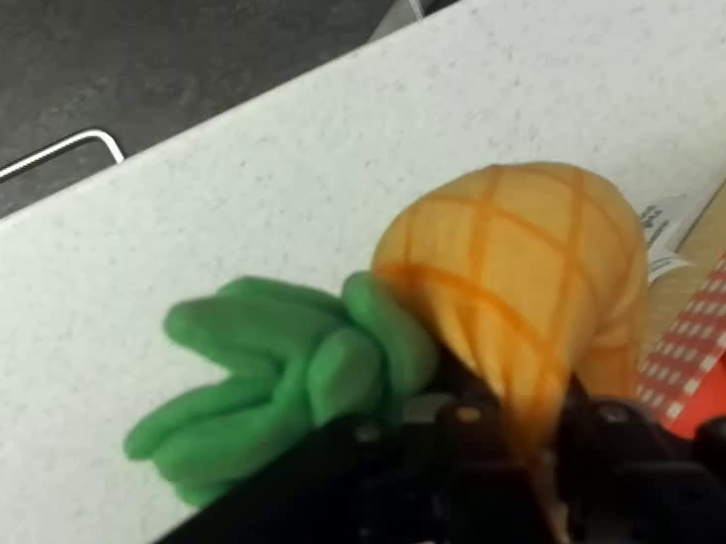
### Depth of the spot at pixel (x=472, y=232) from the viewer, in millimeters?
The z-distance from the camera to the spot at pixel (x=472, y=232) is 149 mm.

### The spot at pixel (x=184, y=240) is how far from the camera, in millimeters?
The range from the camera to the spot at pixel (x=184, y=240) is 326 mm.

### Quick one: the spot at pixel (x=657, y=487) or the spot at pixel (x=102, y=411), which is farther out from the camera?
Of the two, the spot at pixel (x=102, y=411) and the spot at pixel (x=657, y=487), the farther is the spot at pixel (x=102, y=411).

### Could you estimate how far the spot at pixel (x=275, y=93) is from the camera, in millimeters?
The distance between the camera and the spot at pixel (x=275, y=93) comes out to 324 mm.

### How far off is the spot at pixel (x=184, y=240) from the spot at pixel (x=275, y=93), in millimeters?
The estimated distance from the spot at pixel (x=184, y=240) to the spot at pixel (x=275, y=93) is 78 mm.

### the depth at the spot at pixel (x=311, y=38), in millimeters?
Seen from the camera, the spot at pixel (x=311, y=38) lies at a depth of 1173 mm.

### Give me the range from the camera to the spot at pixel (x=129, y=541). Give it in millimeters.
Looking through the camera, the spot at pixel (x=129, y=541) is about 341 mm away.

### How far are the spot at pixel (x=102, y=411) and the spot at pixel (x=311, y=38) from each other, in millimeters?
The distance of the spot at pixel (x=102, y=411) from the spot at pixel (x=311, y=38) is about 951 mm.

